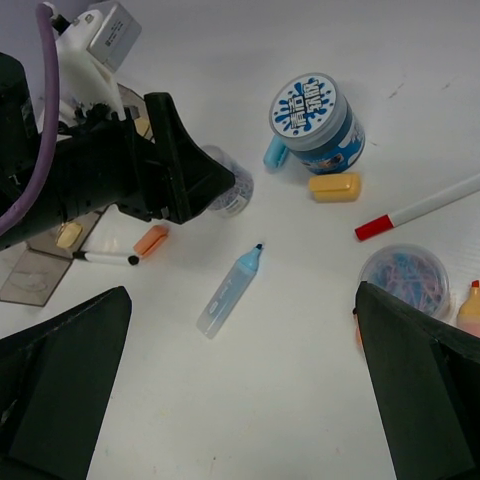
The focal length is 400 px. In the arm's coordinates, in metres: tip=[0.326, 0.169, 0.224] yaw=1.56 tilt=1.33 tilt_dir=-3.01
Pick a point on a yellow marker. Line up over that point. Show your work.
Yellow marker: at (475, 319)
Going straight down, the gripper lands at: (380, 355)
Offset right in the picture ≈ 0.071 m
Offset up in the picture ≈ 0.017 m
Picture right, in the arm's axes = (cos(yaw), sin(yaw)) = (cos(1.56), sin(1.56)) = (0.011, 1.000)
Picture up, in the arm's axes = (-sin(yaw), cos(yaw)) = (-1.000, 0.011)
Move = offset right × picture right + offset up × picture up = 0.071 × (0.011, 1.000) + 0.017 × (-1.000, 0.011) = (-0.016, 0.071) m
Target = tip + move = (0.326, 0.169) + (-0.016, 0.071) = (0.310, 0.240) m
Distance to move = √((-0.016)² + 0.071²) = 0.073 m
Lined up to begin with (within 0.02 m)? 0.073 ≥ 0.02, so no
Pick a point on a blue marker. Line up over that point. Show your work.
Blue marker: at (244, 270)
Going straight down, the gripper lands at: (380, 355)
Offset right in the picture ≈ -0.113 m
Offset up in the picture ≈ 0.086 m
Picture right, in the arm's axes = (cos(yaw), sin(yaw)) = (cos(1.56), sin(1.56)) = (0.011, 1.000)
Picture up, in the arm's axes = (-sin(yaw), cos(yaw)) = (-1.000, 0.011)
Move = offset right × picture right + offset up × picture up = -0.113 × (0.011, 1.000) + 0.086 × (-1.000, 0.011) = (-0.087, -0.112) m
Target = tip + move = (0.326, 0.169) + (-0.087, -0.112) = (0.239, 0.057) m
Distance to move = √((-0.087)² + (-0.112)²) = 0.142 m
Lined up to begin with (within 0.02 m)? 0.142 ≥ 0.02, so no
